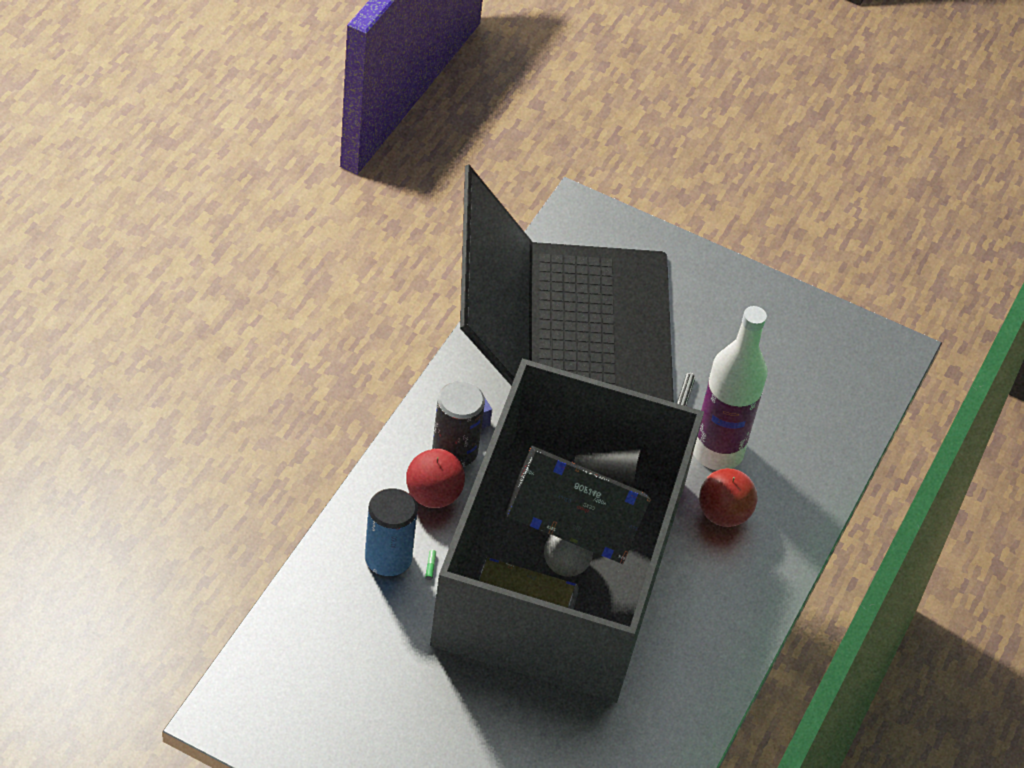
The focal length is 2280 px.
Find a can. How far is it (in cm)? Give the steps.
Location: (390, 531)
Endpoints: (366, 529), (414, 534)
Size in pixels = sqrt((414 - 366)**2 + (534 - 529)**2) = 48 px
Real size ~ 6.4 cm
Distance from the camera = focal length * real size / size in pixels = 2280 * 6.4 / 48 = 304.0 cm
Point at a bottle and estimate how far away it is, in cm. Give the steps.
Location: (733, 396)
Endpoints: (709, 381), (761, 395)
Size in pixels = sqrt((761 - 709)**2 + (395 - 381)**2) = 54 px
Real size ~ 7.4 cm
Distance from the camera = focal length * real size / size in pixels = 2280 * 7.4 / 54 = 312.4 cm
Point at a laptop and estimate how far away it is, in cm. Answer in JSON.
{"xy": [562, 301], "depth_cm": 341.7}
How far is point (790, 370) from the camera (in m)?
3.39
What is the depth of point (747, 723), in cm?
377.7
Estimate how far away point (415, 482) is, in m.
3.13
